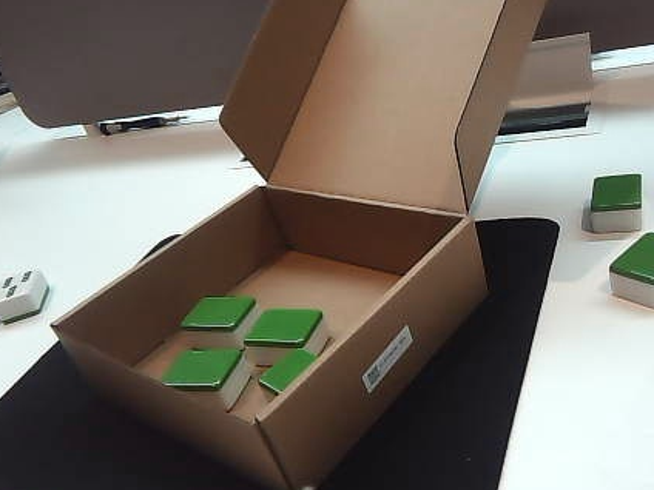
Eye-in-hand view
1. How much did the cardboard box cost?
The photo doesn't show what the box cost, so I can't tell.
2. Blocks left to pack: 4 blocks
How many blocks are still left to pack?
There are 4 blocks left to pack.
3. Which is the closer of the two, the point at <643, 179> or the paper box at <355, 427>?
the paper box at <355, 427>
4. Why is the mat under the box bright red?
The mat under the box is actually black, not red.
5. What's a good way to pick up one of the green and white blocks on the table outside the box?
Grip it gently by two opposite sides and lift it straight up.
